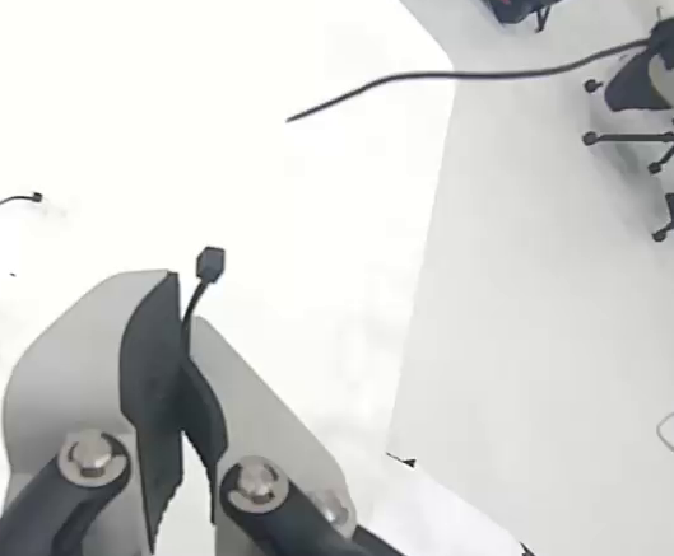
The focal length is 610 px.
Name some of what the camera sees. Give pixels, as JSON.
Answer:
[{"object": "black zip tie", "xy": [208, 267]}]

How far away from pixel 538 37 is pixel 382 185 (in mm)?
2709

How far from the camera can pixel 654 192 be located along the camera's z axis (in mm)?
3237

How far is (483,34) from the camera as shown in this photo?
255.2 cm

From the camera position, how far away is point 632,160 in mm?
3179

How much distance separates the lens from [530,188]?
7.818 ft

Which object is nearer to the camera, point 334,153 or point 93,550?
point 93,550

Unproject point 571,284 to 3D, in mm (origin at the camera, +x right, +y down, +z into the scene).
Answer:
(782, 29, 2343)

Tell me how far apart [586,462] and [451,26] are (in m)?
1.547

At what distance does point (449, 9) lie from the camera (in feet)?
7.936

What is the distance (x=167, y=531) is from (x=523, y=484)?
1644mm

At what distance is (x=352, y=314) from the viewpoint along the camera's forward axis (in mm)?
431

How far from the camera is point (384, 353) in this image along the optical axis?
441 millimetres

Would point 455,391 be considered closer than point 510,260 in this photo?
Yes

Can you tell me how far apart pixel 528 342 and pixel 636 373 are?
68.2 centimetres

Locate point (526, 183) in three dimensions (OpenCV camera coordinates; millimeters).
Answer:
(641, -323, 2372)

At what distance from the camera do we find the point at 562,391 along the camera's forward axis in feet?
6.740

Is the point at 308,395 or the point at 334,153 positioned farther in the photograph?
the point at 334,153
